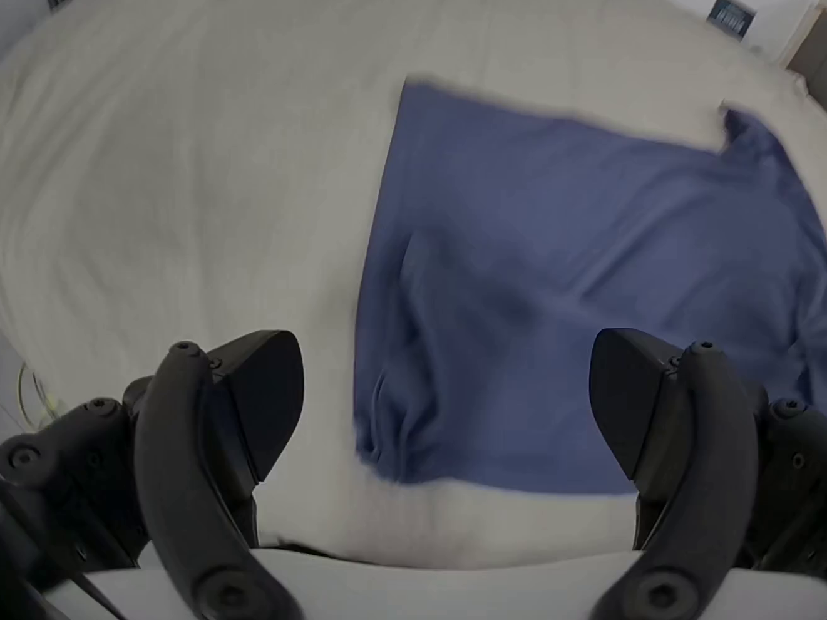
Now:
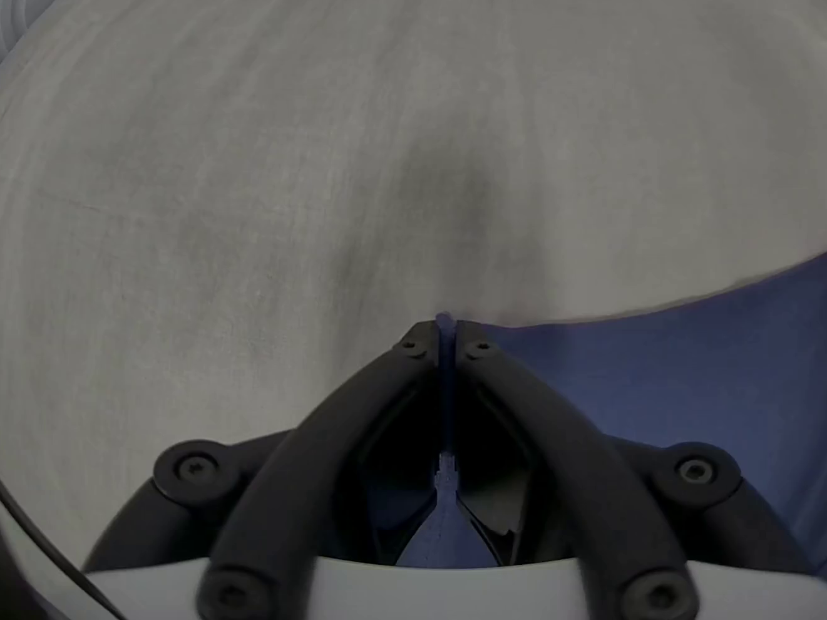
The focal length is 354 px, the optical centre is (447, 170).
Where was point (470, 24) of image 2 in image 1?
[469, 14]
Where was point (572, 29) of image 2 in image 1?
[518, 26]
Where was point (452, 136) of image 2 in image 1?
[453, 46]
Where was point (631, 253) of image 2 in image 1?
[518, 92]
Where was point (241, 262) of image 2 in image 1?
[362, 63]
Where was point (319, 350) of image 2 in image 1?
[392, 89]
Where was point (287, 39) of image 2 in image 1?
[382, 2]
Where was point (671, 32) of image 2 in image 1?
[578, 37]
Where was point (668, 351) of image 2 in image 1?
[529, 121]
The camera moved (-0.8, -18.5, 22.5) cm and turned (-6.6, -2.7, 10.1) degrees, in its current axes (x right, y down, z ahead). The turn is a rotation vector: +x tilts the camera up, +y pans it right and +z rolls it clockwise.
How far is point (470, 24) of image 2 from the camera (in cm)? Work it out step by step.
Match in image 1: (469, 14)
Lens distortion: too large to triangulate
Depth ≈ 23.1 cm
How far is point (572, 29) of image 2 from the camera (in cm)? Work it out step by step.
Match in image 1: (518, 26)
Lens distortion: too large to triangulate
Depth ≈ 23.6 cm
